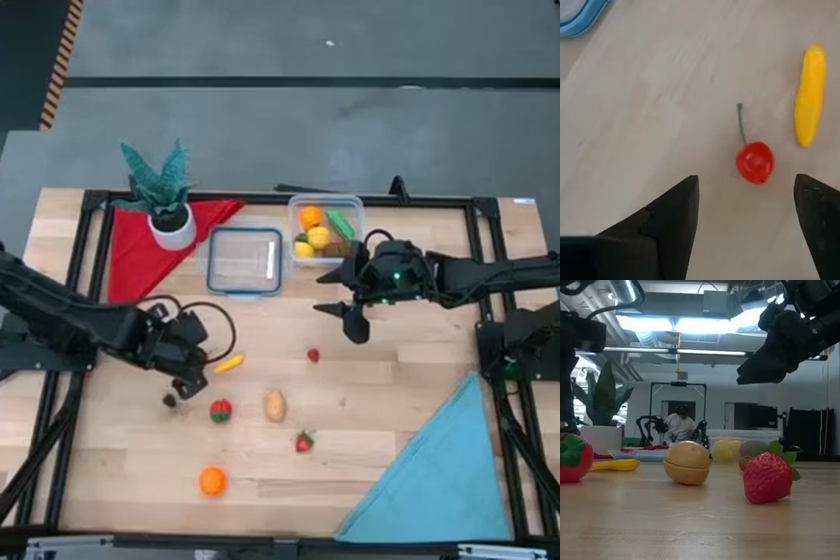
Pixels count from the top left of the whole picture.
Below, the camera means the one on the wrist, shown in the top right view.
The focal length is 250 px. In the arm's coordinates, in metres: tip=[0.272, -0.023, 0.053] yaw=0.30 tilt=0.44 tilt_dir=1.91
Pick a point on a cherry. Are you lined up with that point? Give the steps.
Cherry: at (754, 162)
Spot straight below the gripper: (735, 179)
Gap right in the picture ≈ 0.011 m
Gap up in the picture ≈ 0.011 m
Picture right, in the arm's axes = (cos(yaw), sin(yaw)) = (cos(0.30), sin(0.30)) = (0.955, 0.296)
Picture up, in the arm's axes = (-sin(yaw), cos(yaw)) = (-0.296, 0.955)
Move = gap right × picture right + gap up × picture up = 0.011 × (0.955, 0.296) + 0.011 × (-0.296, 0.955) = (0.007, 0.014) m
Goal = tip + move = (0.272, -0.023) + (0.007, 0.014) = (0.279, -0.009) m
Distance to move = √(0.007² + 0.014²) = 0.016 m
Lined up (within 0.02 m)? 0.016 < 0.02, so yes
